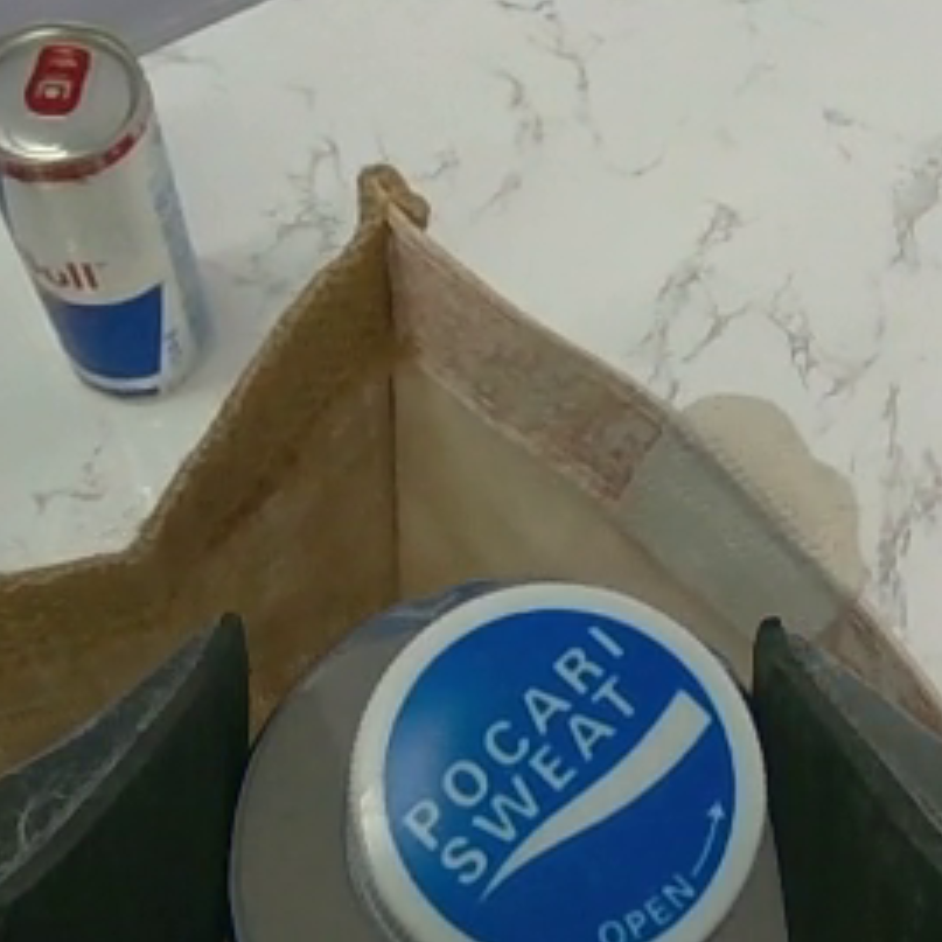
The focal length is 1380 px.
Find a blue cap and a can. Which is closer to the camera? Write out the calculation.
Blue cap: at (555, 761), depth ≈ 10.1 cm
Can: at (57, 103), depth ≈ 37.9 cm
Comparison: 10.1 < 37.9
Closer to the camera: blue cap
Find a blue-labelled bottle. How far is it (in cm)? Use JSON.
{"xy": [509, 919], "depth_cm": 9.6}
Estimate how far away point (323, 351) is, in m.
0.22
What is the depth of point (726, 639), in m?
0.22
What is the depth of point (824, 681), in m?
0.13
